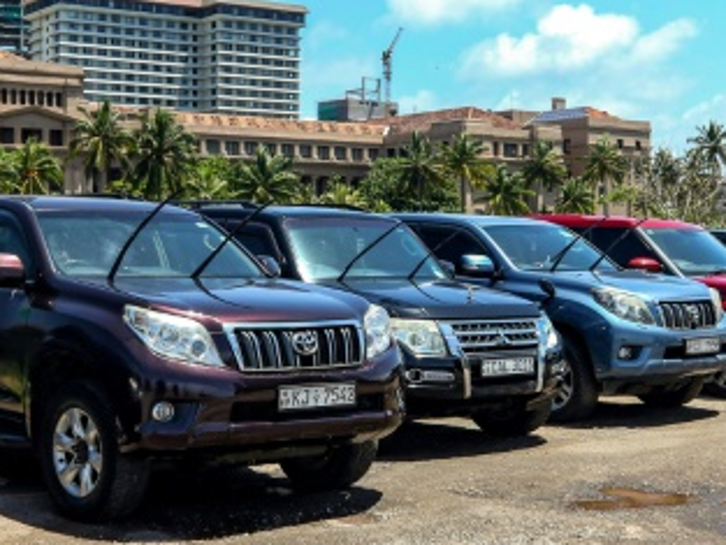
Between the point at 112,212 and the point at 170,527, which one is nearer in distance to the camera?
the point at 170,527

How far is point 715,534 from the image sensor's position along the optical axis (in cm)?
724

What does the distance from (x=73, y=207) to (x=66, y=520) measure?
214 cm

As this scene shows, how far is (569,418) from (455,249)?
1.89 metres

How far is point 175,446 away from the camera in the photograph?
6.94 metres

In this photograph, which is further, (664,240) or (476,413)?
(664,240)

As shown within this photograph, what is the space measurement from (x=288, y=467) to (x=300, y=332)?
134cm

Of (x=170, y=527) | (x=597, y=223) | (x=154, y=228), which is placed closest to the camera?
(x=170, y=527)

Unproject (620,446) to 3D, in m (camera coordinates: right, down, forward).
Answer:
(1.98, 1.34, 10.30)

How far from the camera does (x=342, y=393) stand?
750 centimetres

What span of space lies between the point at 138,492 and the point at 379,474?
2.37 metres

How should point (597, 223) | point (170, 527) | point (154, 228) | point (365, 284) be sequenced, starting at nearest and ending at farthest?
point (170, 527) < point (154, 228) < point (365, 284) < point (597, 223)

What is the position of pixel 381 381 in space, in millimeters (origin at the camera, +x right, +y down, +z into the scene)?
(106, 628, 7724)

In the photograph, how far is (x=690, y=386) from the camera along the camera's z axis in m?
12.1

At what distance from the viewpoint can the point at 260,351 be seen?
7279mm

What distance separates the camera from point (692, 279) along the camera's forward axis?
12849 mm

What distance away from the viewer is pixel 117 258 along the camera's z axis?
26.9 feet

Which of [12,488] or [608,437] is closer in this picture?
[12,488]

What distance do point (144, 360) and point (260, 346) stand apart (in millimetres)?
639

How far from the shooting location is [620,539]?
7055 mm

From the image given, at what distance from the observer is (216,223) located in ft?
30.5

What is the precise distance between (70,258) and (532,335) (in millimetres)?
3527

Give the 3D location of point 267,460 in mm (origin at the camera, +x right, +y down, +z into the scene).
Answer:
(-530, 1045, 7467)
